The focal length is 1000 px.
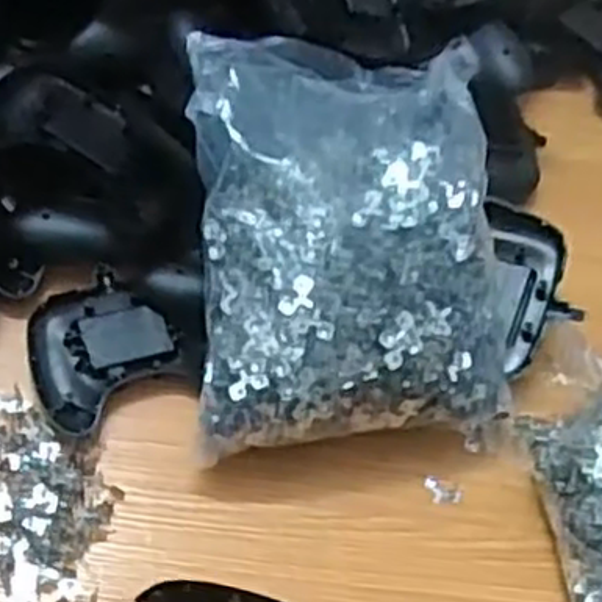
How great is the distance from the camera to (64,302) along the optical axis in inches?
24.08

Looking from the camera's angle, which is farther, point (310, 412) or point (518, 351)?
point (518, 351)

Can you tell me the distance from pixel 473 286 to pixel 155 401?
0.190 meters

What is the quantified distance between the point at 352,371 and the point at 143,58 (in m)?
0.243

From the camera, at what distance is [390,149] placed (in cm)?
61.9

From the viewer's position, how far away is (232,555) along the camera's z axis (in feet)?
1.815

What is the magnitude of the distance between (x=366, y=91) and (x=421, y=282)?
0.400 feet

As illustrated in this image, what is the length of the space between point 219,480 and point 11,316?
0.168m

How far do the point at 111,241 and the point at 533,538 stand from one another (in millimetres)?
307

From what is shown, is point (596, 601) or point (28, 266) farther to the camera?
point (28, 266)

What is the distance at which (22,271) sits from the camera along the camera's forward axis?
62.3 centimetres

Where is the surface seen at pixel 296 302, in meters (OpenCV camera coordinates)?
(-0.003, 0.002, 0.540)

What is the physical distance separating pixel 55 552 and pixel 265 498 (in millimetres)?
127

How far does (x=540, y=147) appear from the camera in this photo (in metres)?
0.770

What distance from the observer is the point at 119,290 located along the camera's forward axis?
625 mm

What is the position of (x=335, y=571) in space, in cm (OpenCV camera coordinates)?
(2.0, 15.3, 56.3)

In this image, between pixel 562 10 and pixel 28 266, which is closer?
pixel 28 266

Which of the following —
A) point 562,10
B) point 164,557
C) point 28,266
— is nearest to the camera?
point 164,557

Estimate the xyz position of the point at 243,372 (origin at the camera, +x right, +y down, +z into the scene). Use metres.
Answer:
(-0.031, 0.039, 0.544)

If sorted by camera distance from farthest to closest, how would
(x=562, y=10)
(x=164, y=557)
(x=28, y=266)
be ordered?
(x=562, y=10) > (x=28, y=266) > (x=164, y=557)

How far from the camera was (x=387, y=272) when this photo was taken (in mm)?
546

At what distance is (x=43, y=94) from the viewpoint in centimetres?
63.8

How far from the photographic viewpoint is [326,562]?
56.5cm
